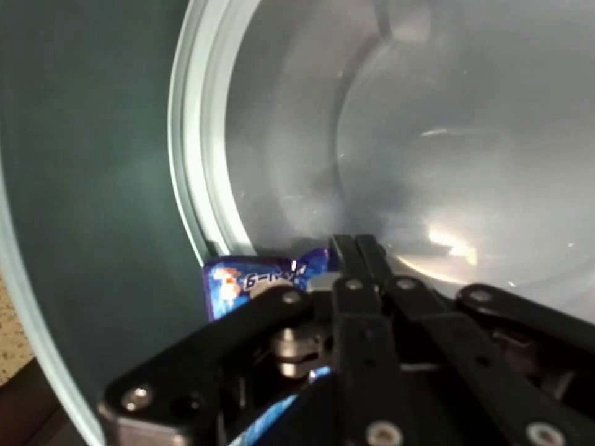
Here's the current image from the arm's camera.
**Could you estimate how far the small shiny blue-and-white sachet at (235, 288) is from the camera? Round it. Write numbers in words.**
Seventeen centimetres.

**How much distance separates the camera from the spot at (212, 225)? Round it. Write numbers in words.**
Nineteen centimetres.

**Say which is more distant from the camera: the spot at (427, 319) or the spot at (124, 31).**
The spot at (124, 31).

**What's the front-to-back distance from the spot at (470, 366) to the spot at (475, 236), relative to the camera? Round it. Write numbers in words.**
Ten centimetres.

